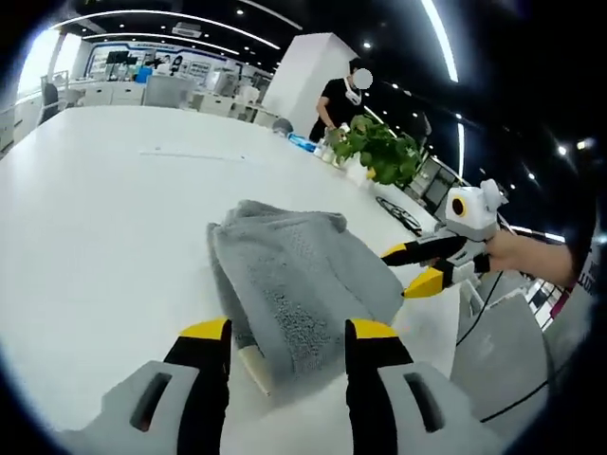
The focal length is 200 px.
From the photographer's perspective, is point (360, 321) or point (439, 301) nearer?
point (360, 321)

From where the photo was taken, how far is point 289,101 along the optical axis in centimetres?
266.3

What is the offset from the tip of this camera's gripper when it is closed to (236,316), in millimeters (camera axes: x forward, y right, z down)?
(19, -46, 18)

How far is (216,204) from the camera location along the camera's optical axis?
9.66 inches

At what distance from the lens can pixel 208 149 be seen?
1.248 ft

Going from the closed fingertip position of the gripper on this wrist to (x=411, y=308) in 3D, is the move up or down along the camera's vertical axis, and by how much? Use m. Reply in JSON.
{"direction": "down", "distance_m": 0.069}

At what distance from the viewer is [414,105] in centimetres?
348.4

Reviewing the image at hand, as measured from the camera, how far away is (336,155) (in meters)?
0.780

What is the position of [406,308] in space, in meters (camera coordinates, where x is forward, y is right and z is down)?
(0.246, 0.159, 0.115)

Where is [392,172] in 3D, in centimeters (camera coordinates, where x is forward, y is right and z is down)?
(65.8, 34.6, -20.8)

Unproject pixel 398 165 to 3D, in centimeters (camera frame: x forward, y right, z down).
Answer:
(66.6, 38.4, -24.4)

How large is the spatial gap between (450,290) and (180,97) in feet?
8.524

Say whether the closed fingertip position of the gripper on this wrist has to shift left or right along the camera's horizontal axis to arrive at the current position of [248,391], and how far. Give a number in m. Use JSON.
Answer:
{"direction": "left", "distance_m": 0.030}

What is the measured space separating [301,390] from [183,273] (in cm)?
13.3

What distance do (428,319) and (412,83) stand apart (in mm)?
4691

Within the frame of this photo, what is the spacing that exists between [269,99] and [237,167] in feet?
11.238

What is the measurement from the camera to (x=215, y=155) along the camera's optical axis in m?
0.369

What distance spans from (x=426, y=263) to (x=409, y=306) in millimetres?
71

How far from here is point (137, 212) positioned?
0.167 metres

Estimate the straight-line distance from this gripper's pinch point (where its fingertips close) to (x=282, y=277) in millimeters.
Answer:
27

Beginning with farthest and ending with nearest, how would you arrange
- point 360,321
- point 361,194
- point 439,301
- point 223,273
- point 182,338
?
point 361,194 > point 439,301 > point 223,273 > point 360,321 > point 182,338

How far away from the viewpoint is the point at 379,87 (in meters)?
3.644

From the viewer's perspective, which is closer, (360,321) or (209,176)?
(360,321)

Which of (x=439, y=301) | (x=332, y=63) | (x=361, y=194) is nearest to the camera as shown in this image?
(x=439, y=301)

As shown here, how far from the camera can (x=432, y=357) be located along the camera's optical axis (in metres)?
0.182

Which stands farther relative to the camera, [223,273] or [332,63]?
[332,63]

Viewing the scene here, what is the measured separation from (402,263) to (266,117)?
313.0 centimetres
